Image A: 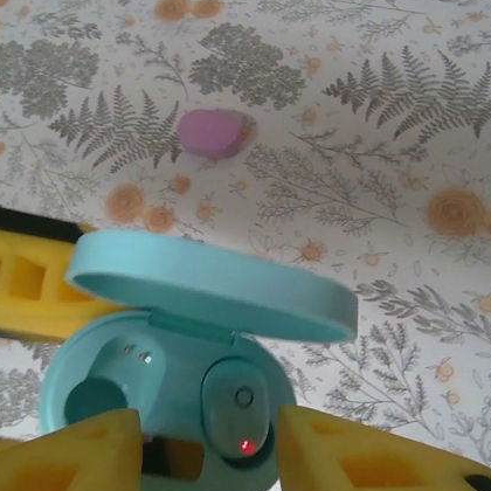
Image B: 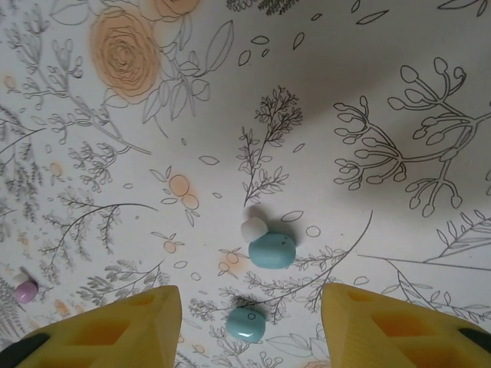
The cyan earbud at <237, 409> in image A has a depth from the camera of 101 mm.
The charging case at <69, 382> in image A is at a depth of 97 mm.
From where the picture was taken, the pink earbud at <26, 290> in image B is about 253 mm away.
